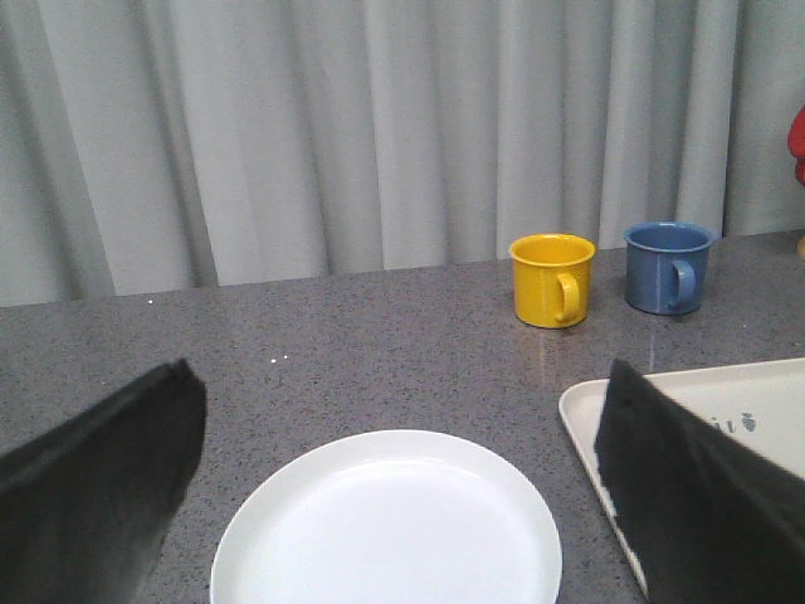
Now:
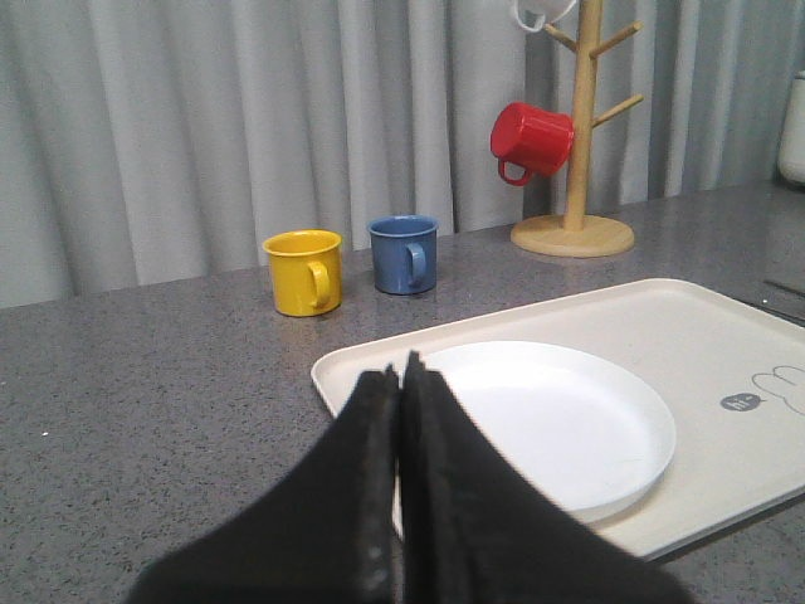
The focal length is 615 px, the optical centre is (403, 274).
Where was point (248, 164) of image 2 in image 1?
[497, 156]
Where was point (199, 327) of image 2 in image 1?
[440, 326]
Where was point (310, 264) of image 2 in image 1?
[559, 276]
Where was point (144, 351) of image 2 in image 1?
[390, 346]
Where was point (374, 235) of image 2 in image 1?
[631, 246]
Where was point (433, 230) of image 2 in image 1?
[707, 246]
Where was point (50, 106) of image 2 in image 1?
[323, 99]
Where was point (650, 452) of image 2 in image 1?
out of view
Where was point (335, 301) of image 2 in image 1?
[581, 315]
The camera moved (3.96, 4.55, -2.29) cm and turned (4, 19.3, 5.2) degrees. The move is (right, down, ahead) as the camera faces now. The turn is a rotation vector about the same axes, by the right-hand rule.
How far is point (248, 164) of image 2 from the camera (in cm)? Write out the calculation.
In image 1: (497, 156)
Lens distortion: small
Corrected for the turn = (497, 156) rotated by (-4, -19.3, -5.2) degrees = (279, 201)
Shift in y = 201 - 164 = 37 px
Pixels from centre = 201 - 274 = -73 px
Depth = (focal length · move down - pixels from centre · move ahead) / shift = (615 · 4.55 - (-73) · (-2.29)) / 37 = (2798.25 - 167.17) / 37 = 2631.08 / 37 = 71.1 cm
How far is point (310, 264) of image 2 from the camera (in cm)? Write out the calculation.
In image 1: (559, 276)
Lens distortion: small
Corrected for the turn = (559, 276) rotated by (-4, -19.3, -5.2) degrees = (350, 314)
Shift in y = 314 - 264 = 50 px
Pixels from centre = 314 - 274 = 40 px
Depth = (focal length · move down - pixels from centre · move ahead) / shift = (615 · 4.55 - 40 · (-2.29)) / 50 = (2798.25 - (-91.6)) / 50 = 2889.85 / 50 = 57.8 cm
